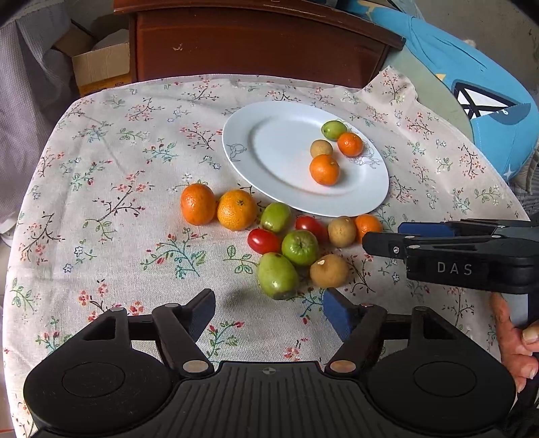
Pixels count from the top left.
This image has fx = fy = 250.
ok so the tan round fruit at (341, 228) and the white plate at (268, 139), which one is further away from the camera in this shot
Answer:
the white plate
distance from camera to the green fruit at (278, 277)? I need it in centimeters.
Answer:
about 17.1 cm
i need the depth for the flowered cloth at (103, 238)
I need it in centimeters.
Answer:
about 17.9 cm
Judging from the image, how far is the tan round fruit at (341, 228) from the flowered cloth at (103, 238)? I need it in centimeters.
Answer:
about 20.4 cm
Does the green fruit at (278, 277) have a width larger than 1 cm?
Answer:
yes
